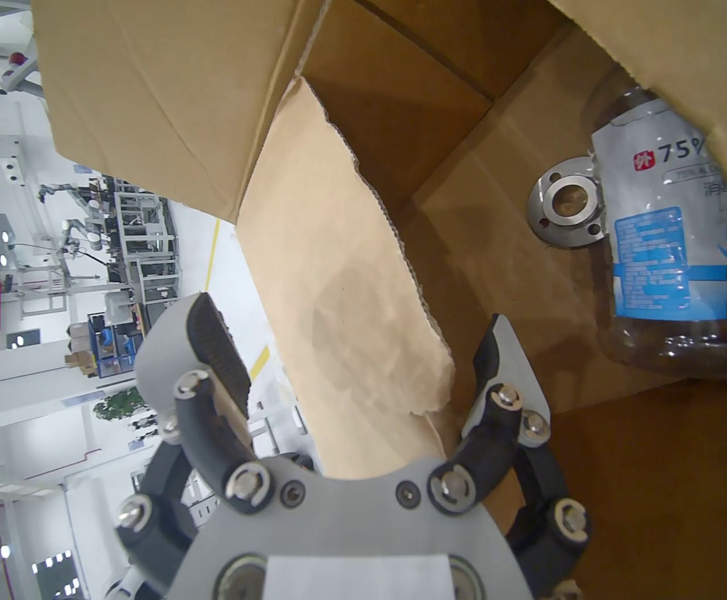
Q: In this image, which is closer: the point at (x=409, y=474) or the point at (x=578, y=254)?
A: The point at (x=409, y=474).
Q: In this image, which is closer: the point at (x=460, y=554) or the point at (x=74, y=471)?
A: The point at (x=460, y=554).
Q: In this image, which is closer: the point at (x=352, y=303) or the point at (x=445, y=524)?
A: The point at (x=445, y=524).
Q: Guess how far the point at (x=172, y=467) is from the lens.
A: Approx. 2.8 inches.
